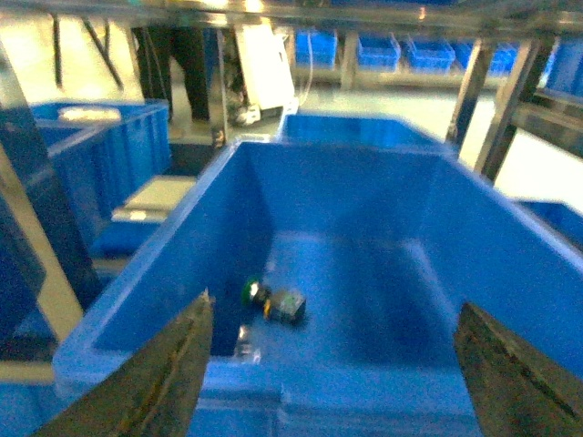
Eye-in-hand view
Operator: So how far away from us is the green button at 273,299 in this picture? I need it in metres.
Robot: 0.447 metres
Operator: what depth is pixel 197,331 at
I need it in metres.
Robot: 0.086 metres
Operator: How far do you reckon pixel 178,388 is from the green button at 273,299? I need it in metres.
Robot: 0.373 metres
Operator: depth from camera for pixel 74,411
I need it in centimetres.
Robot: 6.4 centimetres
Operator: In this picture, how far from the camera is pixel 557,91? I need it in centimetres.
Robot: 92.7 centimetres
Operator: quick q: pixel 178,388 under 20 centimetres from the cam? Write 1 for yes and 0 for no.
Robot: 1
